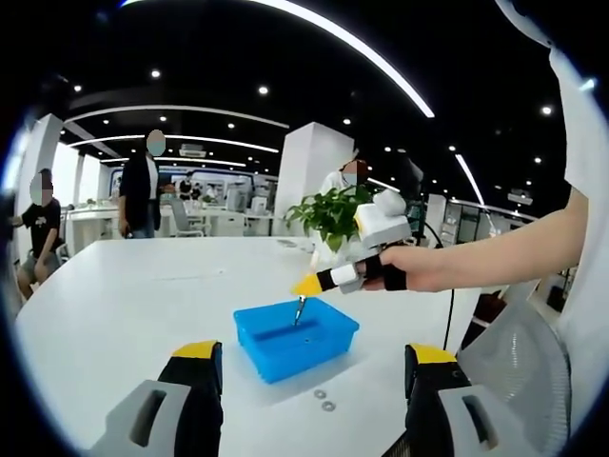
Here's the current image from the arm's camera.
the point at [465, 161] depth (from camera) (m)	2.8
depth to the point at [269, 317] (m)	0.3
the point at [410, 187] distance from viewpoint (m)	1.8
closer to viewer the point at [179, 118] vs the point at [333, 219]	point at [333, 219]
